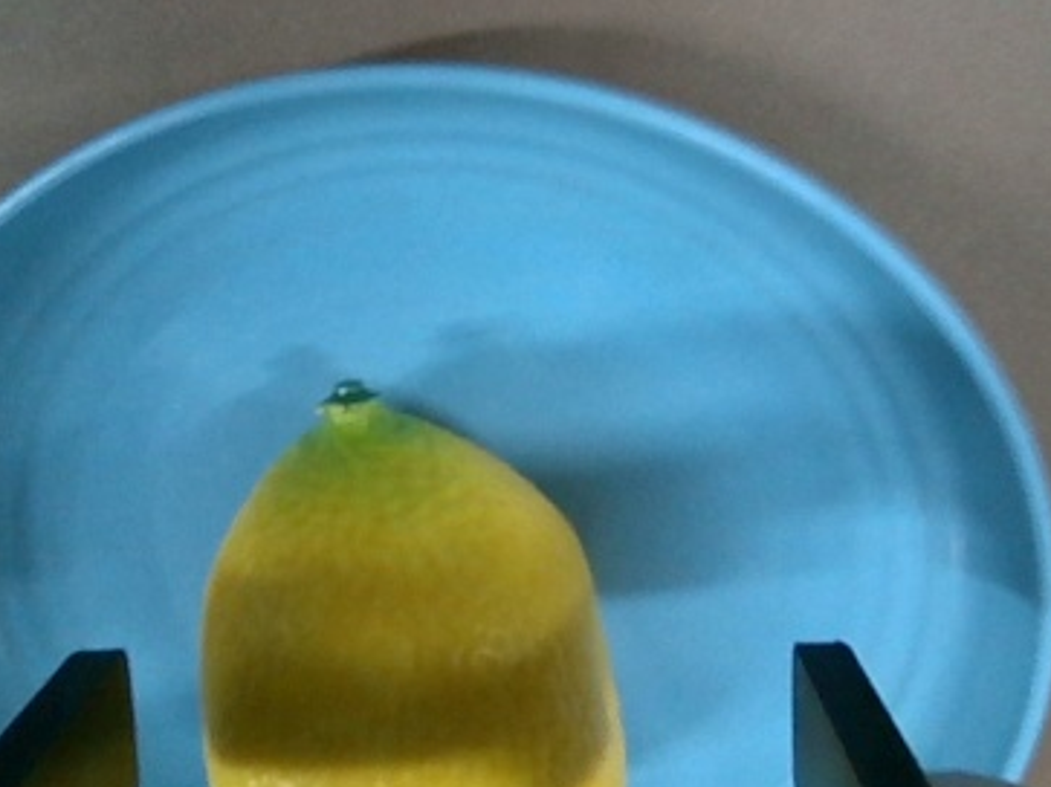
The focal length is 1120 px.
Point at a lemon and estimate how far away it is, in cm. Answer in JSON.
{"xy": [412, 666], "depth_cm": 14.9}
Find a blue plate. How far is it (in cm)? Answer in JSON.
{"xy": [762, 279], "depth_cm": 17.2}
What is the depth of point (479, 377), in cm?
18.4
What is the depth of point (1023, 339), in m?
0.187
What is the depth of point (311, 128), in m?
0.166
